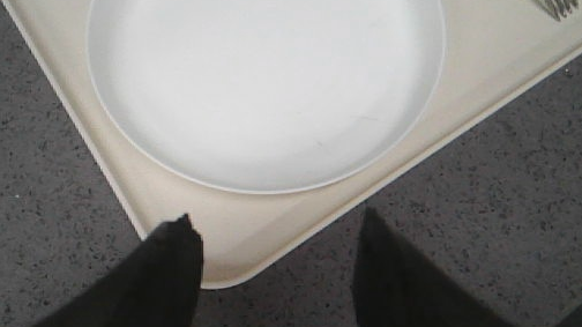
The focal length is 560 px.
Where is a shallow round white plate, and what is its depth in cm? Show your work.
Position in the image: (267, 31)
Edge pixels: (88, 40), (444, 40)
Apparent size = 444 - 88 = 356 px
True size ≈ 18.5 cm
Depth = focal length * true size / apparent size = 560 * 18.5 / 356 = 29.1 cm
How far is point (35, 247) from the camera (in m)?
0.27
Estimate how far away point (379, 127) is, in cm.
28.9
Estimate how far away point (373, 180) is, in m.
0.28
